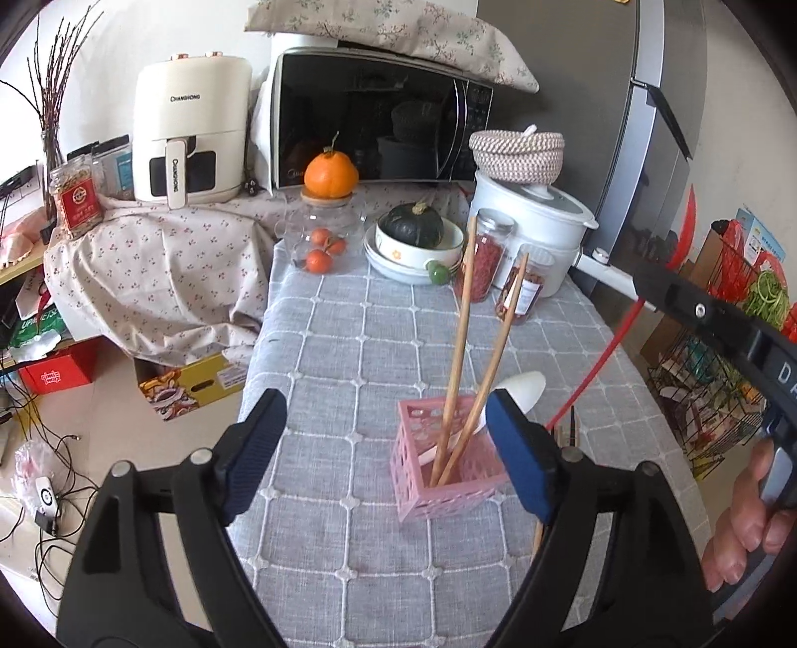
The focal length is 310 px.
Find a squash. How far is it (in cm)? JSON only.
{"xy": [416, 224], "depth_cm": 46.5}
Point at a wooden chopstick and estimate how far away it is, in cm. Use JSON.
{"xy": [488, 379], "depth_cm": 22.3}
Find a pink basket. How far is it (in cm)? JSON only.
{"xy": [477, 480], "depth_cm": 16.9}
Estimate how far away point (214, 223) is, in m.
0.455
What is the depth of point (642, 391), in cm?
35.9
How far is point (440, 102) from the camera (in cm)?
48.7
